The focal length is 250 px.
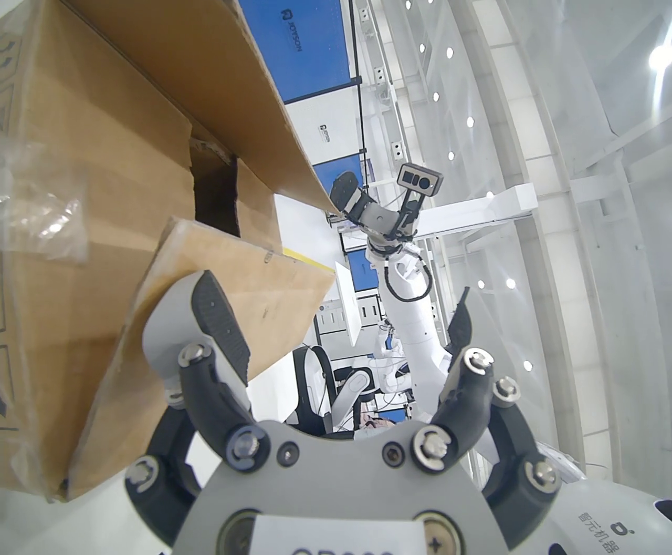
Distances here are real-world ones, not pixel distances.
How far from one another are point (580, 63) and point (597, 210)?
3.85m

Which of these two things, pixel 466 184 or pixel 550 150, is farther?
pixel 466 184

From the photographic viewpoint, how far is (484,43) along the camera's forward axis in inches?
271.44

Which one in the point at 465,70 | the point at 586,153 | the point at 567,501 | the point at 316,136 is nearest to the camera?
the point at 567,501

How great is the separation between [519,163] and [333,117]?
6812 millimetres

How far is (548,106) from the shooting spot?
265.90 inches

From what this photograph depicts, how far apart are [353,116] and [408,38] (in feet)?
27.30

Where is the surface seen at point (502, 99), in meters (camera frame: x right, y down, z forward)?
(4.673, -5.217, 6.981)

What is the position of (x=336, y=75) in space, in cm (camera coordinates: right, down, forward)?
(-6.5, -210.1, 252.8)

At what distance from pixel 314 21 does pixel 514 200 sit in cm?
697.9

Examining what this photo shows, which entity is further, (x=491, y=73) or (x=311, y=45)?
(x=491, y=73)

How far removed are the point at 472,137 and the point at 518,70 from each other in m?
2.11

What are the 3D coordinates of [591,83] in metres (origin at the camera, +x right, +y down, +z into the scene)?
(6.305, -4.915, 5.529)

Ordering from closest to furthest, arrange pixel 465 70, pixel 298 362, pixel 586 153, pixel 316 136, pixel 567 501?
1. pixel 567 501
2. pixel 298 362
3. pixel 316 136
4. pixel 586 153
5. pixel 465 70

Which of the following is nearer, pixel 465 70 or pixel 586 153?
pixel 586 153

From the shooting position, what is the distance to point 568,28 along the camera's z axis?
17.964 feet

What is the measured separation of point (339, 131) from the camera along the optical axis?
11.209 ft

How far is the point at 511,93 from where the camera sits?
682.4cm

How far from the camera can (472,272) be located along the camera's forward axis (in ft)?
31.66

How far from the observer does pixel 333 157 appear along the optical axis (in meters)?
4.05

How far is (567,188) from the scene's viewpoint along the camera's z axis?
6.65 meters

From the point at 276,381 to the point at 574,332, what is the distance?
347.99 inches

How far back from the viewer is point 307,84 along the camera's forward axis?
2.59 meters
